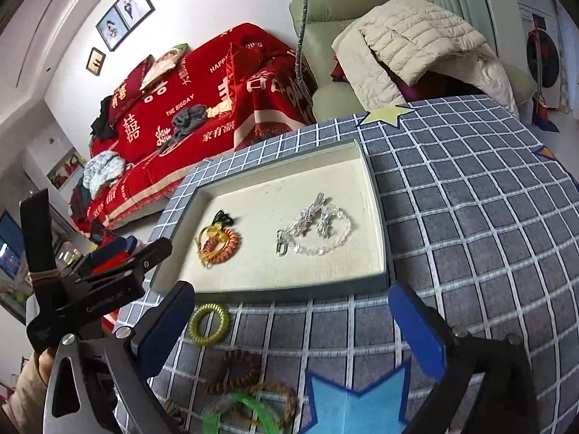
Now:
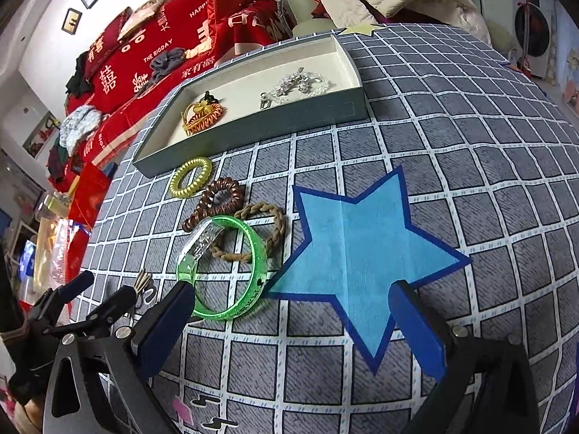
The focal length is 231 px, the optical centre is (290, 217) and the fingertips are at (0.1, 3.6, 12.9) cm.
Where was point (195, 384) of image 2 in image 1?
out of view
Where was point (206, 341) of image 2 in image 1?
out of view
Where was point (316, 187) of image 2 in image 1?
[326, 375]
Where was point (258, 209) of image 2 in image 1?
[272, 388]
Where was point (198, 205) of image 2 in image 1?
[216, 372]
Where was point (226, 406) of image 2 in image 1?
out of view
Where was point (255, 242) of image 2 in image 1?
[269, 428]
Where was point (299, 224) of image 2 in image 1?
[308, 407]
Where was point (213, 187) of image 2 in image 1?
[230, 358]
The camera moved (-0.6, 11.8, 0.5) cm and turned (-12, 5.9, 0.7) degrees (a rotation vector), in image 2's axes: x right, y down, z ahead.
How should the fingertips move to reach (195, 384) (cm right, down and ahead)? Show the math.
Same point in image 1: out of view, so can't triangulate
Depth ≈ 12.3 cm
Right of the camera ≈ -6.8 cm
Down from the camera ≈ 12.0 cm
From the fingertips = (right, down, depth) - fingertips = (-6.8, 12.0, 12.3) - (0.1, 3.6, 12.9) = (-6.9, 8.4, -0.6) cm
Would closing now pinch that exact spot? no
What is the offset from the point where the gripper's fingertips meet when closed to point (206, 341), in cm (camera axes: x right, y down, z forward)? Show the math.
Same point in image 1: out of view, so can't triangulate
Depth ≈ 14.0 cm
Right of the camera ≈ -6.0 cm
Down from the camera ≈ 8.9 cm
From the fingertips = (right, down, depth) - fingertips = (-6.0, 8.9, 14.0) - (0.1, 3.6, 12.9) = (-6.1, 5.3, 1.1) cm
Would closing now pinch that exact spot? no
